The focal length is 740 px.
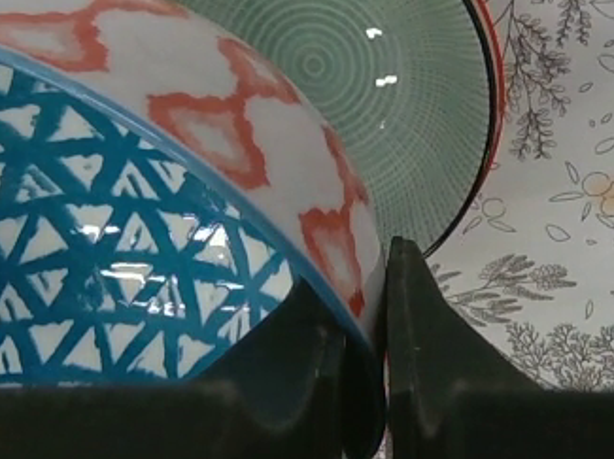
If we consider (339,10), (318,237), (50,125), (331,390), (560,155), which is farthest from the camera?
(560,155)

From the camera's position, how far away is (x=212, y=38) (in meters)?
0.11

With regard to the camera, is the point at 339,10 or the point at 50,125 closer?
the point at 50,125

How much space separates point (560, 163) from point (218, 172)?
184 mm

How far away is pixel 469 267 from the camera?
0.27m

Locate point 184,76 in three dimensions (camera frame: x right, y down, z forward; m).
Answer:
(-0.017, -0.021, 0.102)

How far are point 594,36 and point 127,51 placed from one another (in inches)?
7.07

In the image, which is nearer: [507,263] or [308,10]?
[308,10]

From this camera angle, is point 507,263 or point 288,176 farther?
point 507,263

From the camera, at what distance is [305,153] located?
111mm

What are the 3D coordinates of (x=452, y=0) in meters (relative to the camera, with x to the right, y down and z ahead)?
(0.035, -0.056, 0.174)

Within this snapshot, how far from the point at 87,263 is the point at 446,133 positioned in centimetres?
9.1

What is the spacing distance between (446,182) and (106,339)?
90 millimetres

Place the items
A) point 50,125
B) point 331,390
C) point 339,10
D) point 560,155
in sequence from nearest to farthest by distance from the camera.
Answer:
point 331,390 → point 50,125 → point 339,10 → point 560,155

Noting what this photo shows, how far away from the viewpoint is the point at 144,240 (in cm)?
16.8

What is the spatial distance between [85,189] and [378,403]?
3.39 inches

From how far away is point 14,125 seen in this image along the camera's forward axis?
6.01 inches

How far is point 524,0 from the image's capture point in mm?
233

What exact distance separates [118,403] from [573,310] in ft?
0.84

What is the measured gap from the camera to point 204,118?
0.324 feet

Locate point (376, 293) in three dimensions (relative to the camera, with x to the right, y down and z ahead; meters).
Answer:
(0.011, 0.010, 0.114)

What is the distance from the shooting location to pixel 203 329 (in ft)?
0.56

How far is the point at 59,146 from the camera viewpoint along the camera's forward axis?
6.19 inches
